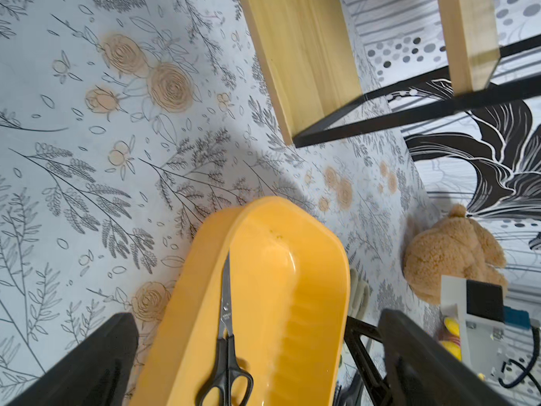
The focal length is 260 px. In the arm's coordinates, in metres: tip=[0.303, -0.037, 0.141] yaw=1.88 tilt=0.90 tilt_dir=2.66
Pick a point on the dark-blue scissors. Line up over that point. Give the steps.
Dark-blue scissors: at (225, 372)
Spot straight below the gripper: (131, 263)
Gap right in the image ≈ 0.075 m
Gap up in the image ≈ -0.092 m
Image right, in the arm's axes = (cos(yaw), sin(yaw)) = (cos(1.88), sin(1.88)) = (-0.304, 0.953)
Image up, in the arm's axes = (-sin(yaw), cos(yaw)) = (-0.953, -0.304)
Move = gap right * image right + gap up * image up = 0.075 * (-0.304, 0.953) + (-0.092) * (-0.953, -0.304) = (0.065, 0.099) m
New position = tip + move = (0.303, -0.037) + (0.065, 0.099) = (0.368, 0.062) m
Length of the move = sqrt(0.065^2 + 0.099^2) = 0.118 m
Lined up before moving (within 0.02 m)? 0.118 >= 0.02, so no
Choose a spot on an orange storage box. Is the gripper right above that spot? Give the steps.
Orange storage box: at (288, 258)
Spot straight below the gripper: (131, 263)
Gap right in the image ≈ 0.165 m
Gap up in the image ≈ -0.016 m
Image right, in the arm's axes = (cos(yaw), sin(yaw)) = (cos(1.88), sin(1.88)) = (-0.304, 0.953)
Image up, in the arm's axes = (-sin(yaw), cos(yaw)) = (-0.953, -0.304)
Move = gap right * image right + gap up * image up = 0.165 * (-0.304, 0.953) + (-0.016) * (-0.953, -0.304) = (-0.035, 0.162) m
New position = tip + move = (0.303, -0.037) + (-0.035, 0.162) = (0.268, 0.125) m
Length of the move = sqrt((-0.035)^2 + 0.162^2) = 0.166 m
Lined up (within 0.02 m)? 0.166 >= 0.02, so no
